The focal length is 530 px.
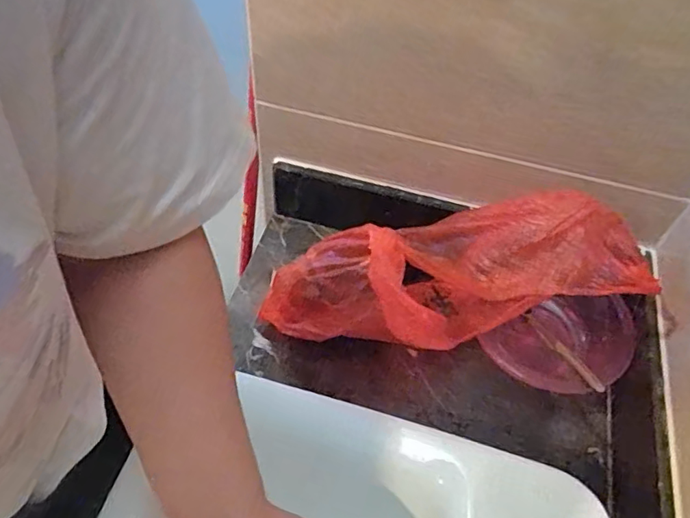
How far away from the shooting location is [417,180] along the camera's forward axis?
69.2 cm

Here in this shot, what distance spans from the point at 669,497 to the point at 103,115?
0.566 meters

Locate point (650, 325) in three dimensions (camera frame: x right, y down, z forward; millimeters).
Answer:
(355, 77, 621)

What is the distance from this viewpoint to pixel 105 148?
0.747 feet

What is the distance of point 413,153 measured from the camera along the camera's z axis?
664mm

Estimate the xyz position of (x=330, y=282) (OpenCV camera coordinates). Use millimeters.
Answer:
(-16, 25, 576)

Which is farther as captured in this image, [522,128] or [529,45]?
[522,128]

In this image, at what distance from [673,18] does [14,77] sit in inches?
20.79

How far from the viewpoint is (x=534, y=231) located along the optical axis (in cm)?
57.6

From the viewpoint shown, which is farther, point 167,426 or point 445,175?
point 445,175

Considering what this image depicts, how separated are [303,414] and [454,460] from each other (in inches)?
5.99

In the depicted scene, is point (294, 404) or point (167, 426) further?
point (294, 404)

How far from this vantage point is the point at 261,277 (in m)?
0.741

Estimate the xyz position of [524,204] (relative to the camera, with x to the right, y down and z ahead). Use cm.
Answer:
(19.7, -6.0, 58.5)

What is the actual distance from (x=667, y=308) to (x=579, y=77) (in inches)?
10.97

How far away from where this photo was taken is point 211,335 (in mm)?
348

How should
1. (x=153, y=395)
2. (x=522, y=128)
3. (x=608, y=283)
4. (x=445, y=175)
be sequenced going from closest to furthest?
(x=153, y=395), (x=608, y=283), (x=522, y=128), (x=445, y=175)

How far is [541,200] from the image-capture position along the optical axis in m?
0.577

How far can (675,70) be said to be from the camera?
1.671 ft

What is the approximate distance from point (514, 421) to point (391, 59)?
0.444m

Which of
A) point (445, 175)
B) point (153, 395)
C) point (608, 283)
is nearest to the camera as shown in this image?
point (153, 395)

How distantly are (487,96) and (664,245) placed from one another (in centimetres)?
29.9

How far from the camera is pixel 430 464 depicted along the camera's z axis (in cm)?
51.0
